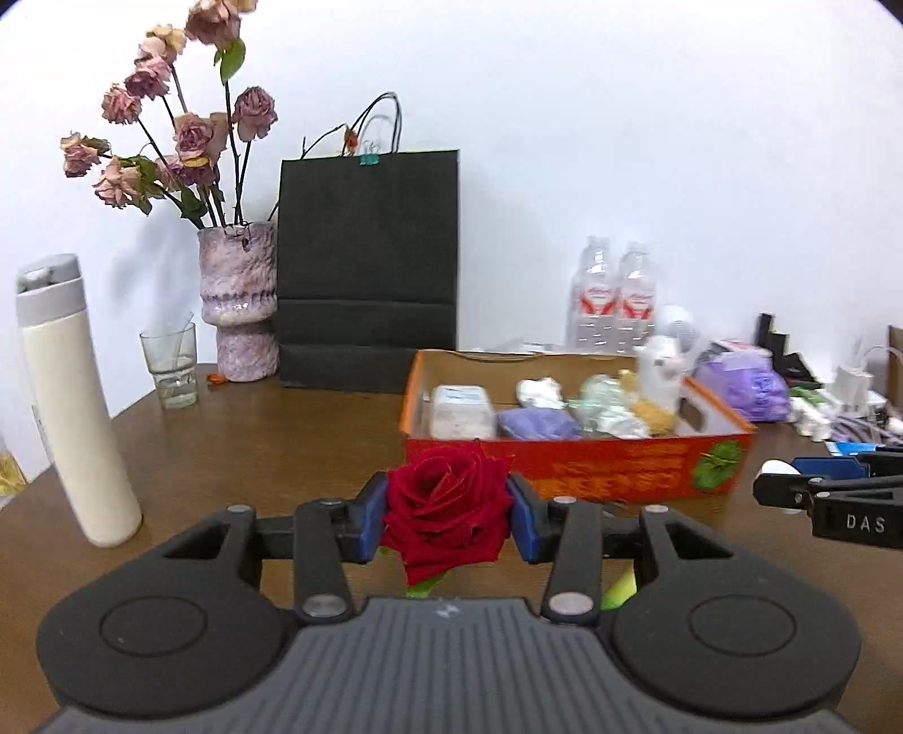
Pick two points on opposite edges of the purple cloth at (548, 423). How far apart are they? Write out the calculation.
True size ≈ 8.0 cm
Opposite edges: (499, 423), (578, 423)
Size in the image = 578 − 499 = 79 px
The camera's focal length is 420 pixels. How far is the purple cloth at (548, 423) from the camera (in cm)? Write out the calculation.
Distance from the camera = focal length × true size / size in the image = 420 × 8.0 / 79 = 42.5 cm
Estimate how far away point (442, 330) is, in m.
0.54
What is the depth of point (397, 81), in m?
0.52
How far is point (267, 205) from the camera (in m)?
0.60
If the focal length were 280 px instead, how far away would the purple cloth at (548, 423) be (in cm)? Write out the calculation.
Distance from the camera = focal length × true size / size in the image = 280 × 8.0 / 79 = 28.4 cm
